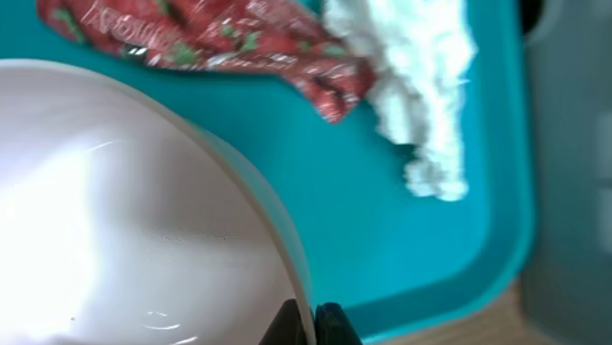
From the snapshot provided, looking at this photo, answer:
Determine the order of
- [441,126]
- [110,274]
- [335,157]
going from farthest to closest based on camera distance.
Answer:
1. [335,157]
2. [441,126]
3. [110,274]

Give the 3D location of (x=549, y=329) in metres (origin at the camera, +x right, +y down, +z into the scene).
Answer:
(0.130, 0.084, 0.226)

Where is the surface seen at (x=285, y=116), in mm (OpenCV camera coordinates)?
(-9, -26, 197)

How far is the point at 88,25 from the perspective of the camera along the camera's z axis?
0.158 meters

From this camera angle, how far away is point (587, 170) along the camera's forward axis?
18.2 cm

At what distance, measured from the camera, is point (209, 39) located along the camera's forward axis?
163 millimetres

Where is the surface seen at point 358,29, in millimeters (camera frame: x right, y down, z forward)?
(20, -55, 164)

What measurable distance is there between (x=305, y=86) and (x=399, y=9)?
2.03 inches

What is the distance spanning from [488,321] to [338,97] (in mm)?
152

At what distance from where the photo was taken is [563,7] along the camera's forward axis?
17.8 cm

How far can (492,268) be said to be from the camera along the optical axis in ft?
0.722

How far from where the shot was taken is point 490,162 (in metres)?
0.218

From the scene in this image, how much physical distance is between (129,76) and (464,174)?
165mm

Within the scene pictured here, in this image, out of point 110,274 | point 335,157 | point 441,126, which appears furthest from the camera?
point 335,157

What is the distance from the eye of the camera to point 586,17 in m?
0.169

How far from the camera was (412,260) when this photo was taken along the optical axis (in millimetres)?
220

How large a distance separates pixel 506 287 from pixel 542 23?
14.0 centimetres

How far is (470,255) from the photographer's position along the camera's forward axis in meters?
0.226

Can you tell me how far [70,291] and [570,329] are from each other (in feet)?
0.731

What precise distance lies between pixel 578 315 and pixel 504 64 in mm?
125

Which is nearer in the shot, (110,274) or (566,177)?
(110,274)

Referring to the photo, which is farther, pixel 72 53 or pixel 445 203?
pixel 445 203

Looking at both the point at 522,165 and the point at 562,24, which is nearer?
the point at 562,24
